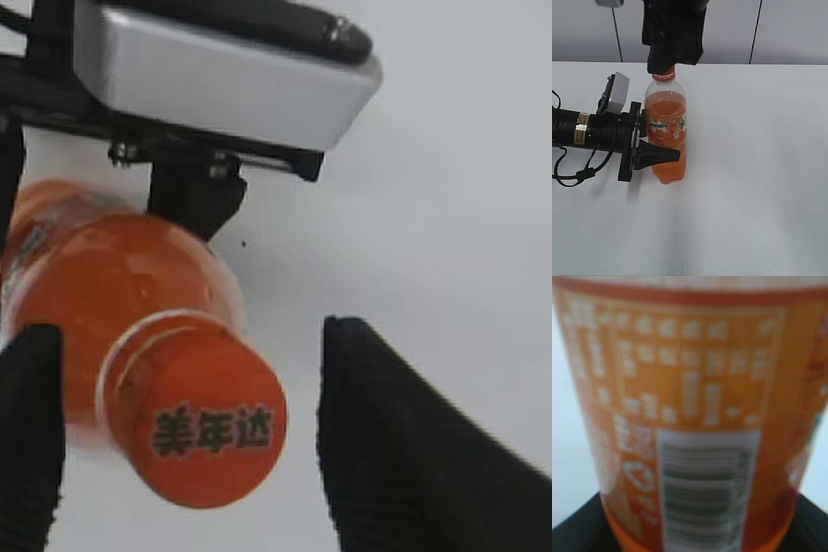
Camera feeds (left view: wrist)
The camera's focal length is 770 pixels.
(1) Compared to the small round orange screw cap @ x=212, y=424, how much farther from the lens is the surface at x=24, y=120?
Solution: 0.110 metres
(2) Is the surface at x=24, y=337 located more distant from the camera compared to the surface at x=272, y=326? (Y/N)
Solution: N
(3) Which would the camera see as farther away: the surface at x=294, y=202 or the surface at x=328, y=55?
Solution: the surface at x=294, y=202
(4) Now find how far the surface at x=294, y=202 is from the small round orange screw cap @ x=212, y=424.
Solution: 0.269 metres
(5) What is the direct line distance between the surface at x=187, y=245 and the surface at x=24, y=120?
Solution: 0.091 metres
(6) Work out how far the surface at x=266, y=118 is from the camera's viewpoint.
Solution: 0.185 metres
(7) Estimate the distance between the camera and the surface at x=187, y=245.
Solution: 0.196 metres
